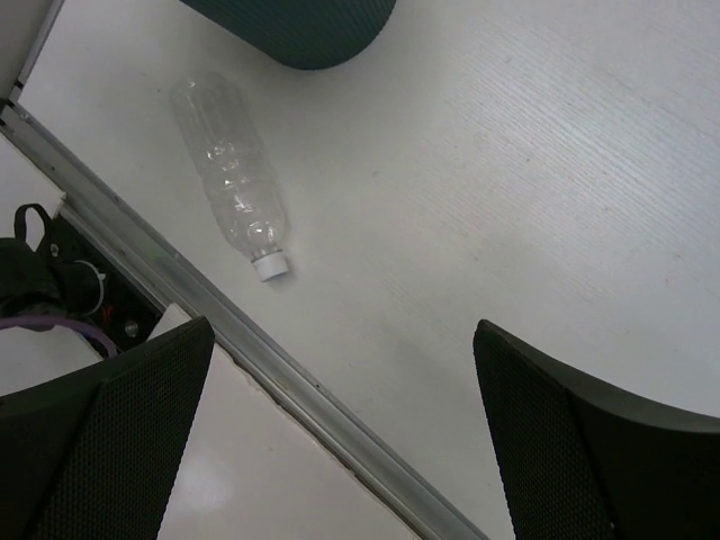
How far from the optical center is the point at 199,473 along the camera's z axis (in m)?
0.504

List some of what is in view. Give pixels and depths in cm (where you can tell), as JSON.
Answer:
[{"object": "metal rail", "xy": [282, 377], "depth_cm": 47.0}, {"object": "clear bottle", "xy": [233, 181]}]

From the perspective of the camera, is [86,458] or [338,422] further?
[338,422]

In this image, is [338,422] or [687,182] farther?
[338,422]

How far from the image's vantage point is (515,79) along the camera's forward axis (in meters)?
0.380

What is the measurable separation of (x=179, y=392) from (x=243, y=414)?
1.253 ft

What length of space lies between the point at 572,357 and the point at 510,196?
150 millimetres

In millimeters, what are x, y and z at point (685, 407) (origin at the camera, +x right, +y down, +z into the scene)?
(266, 107, 356)

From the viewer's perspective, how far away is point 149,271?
1.700 feet

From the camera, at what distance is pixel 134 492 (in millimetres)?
100

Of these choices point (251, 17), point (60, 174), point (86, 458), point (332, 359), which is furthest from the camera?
point (60, 174)

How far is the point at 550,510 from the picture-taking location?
0.089 m

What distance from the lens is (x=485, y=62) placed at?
1.270 ft

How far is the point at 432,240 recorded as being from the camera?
1.350 feet

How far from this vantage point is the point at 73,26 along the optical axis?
1.735 ft

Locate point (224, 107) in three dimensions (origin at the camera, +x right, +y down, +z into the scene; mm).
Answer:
(-146, -182, 471)

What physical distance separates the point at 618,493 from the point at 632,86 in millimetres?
388

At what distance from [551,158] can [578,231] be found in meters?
0.067
